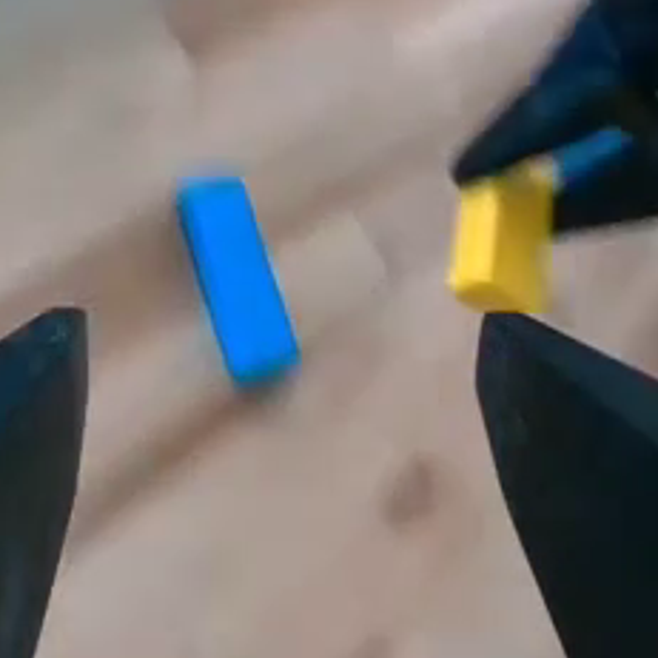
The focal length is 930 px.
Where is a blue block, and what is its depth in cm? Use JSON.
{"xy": [246, 303], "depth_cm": 34.7}
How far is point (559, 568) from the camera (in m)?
0.087
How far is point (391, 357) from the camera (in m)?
0.387
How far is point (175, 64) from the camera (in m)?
0.391
